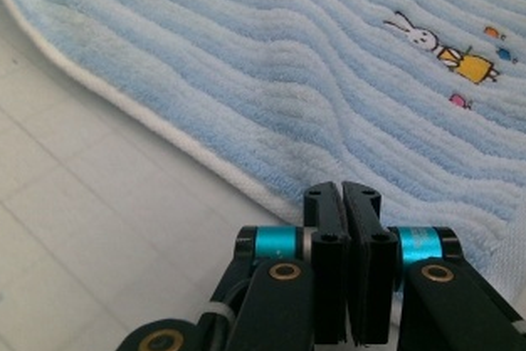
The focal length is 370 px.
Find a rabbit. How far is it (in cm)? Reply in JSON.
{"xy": [466, 64], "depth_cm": 17.3}
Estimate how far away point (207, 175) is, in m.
0.122
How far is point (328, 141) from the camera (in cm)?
12.8
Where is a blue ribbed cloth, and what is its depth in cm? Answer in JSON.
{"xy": [414, 96], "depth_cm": 15.5}
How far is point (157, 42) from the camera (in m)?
0.146
